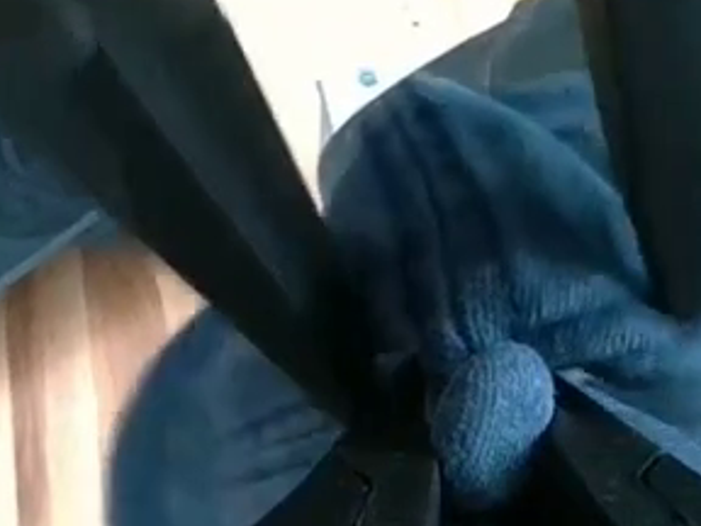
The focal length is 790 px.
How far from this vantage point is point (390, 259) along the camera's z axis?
0.096 m

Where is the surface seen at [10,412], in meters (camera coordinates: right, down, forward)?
(-0.184, 0.081, 0.443)

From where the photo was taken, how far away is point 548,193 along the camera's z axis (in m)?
0.092

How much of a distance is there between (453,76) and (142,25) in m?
0.273

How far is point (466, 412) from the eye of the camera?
0.257ft

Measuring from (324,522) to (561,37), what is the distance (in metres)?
0.275

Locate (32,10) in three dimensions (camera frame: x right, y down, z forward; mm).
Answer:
(-28, -23, 72)

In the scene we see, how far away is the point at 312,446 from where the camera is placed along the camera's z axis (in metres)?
0.112

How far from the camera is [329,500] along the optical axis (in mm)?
65

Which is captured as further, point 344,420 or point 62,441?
point 62,441

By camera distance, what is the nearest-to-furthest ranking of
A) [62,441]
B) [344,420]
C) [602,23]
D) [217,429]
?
[602,23], [344,420], [217,429], [62,441]

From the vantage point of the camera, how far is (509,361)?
81mm

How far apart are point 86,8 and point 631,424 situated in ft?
0.231

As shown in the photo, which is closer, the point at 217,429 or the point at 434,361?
the point at 434,361

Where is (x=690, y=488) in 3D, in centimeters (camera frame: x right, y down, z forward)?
(2.9, 1.9, 6.5)

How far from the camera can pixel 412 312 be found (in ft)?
0.299

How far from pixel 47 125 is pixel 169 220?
1.5cm

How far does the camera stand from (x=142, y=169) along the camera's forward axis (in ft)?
0.268

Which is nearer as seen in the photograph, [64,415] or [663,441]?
[663,441]

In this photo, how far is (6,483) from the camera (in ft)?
1.404

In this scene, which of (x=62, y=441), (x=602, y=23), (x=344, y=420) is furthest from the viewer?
(x=62, y=441)

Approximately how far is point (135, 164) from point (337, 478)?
0.037 metres
